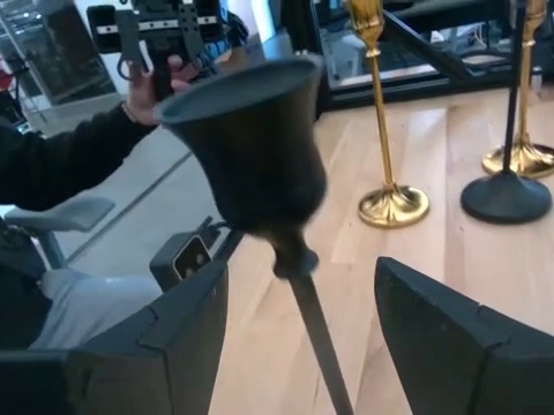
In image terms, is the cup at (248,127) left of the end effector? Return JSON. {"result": true}
